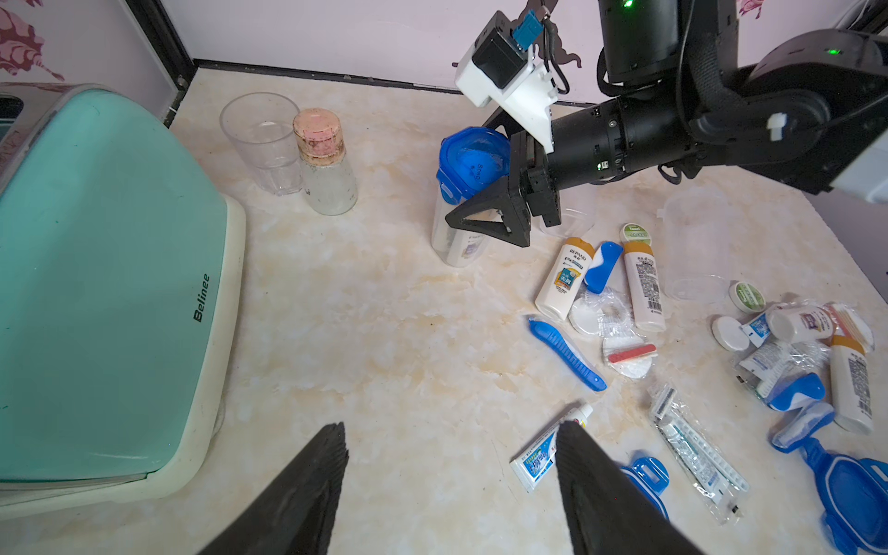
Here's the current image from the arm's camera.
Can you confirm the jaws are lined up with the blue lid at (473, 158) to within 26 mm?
no
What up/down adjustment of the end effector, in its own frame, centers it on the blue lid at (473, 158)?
40 mm up
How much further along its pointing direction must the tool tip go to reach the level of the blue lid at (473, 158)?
243 mm
